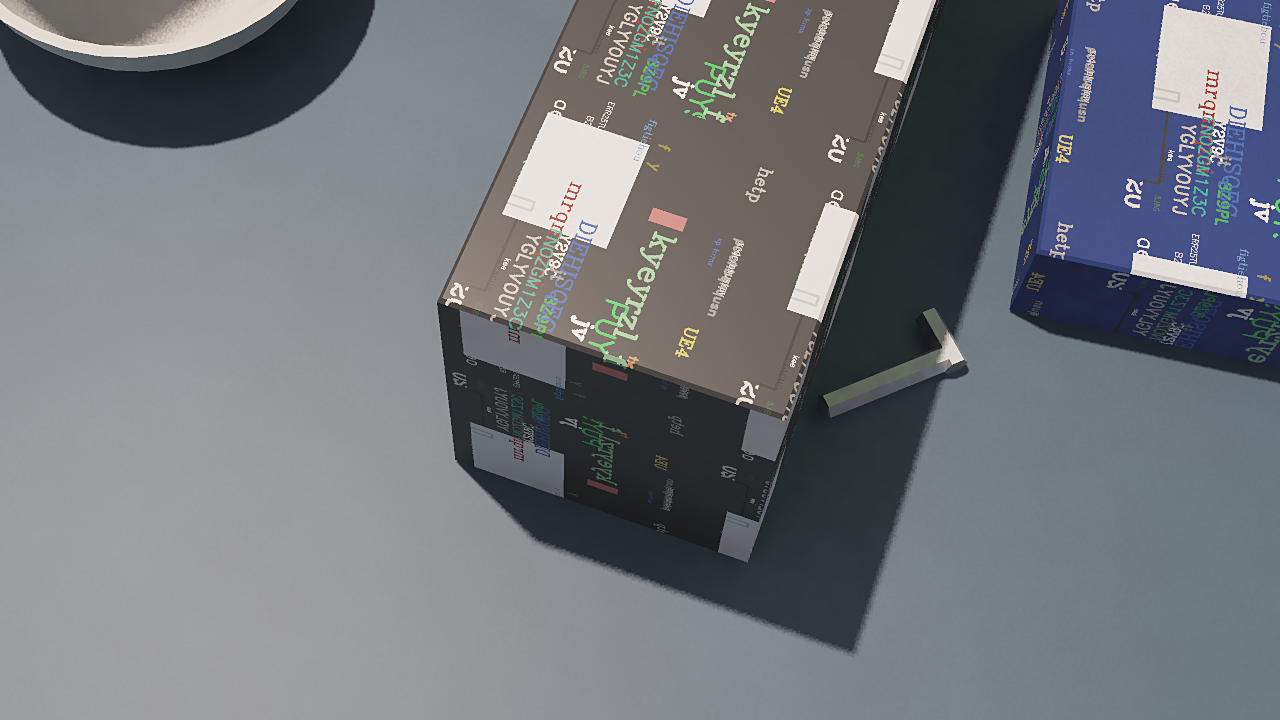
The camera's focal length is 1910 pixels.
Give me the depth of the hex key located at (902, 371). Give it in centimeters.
43.6 cm.
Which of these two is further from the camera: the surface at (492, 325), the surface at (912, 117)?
The surface at (912, 117).
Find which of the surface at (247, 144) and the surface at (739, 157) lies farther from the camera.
The surface at (247, 144).
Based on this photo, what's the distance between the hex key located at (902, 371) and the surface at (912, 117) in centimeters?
7.3 cm.
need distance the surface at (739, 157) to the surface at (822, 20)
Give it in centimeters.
3.8 cm.
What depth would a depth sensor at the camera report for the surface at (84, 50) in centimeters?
43.5 cm.
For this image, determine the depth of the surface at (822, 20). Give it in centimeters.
38.9 cm.
